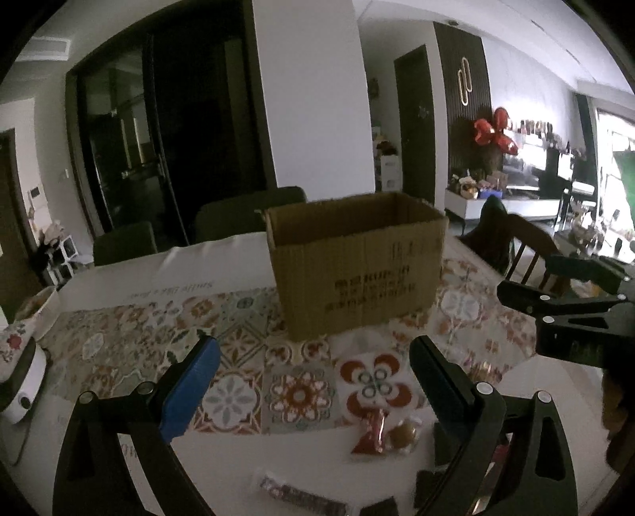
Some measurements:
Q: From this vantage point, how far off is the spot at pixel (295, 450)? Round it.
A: Roughly 0.20 m
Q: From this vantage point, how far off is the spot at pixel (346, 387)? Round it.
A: Roughly 0.26 m
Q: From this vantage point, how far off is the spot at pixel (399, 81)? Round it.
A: Roughly 2.47 m
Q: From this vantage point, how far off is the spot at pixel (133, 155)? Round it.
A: Roughly 1.21 m
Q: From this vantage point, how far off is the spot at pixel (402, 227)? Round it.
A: Roughly 0.27 m
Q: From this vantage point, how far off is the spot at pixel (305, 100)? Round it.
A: Roughly 1.12 m
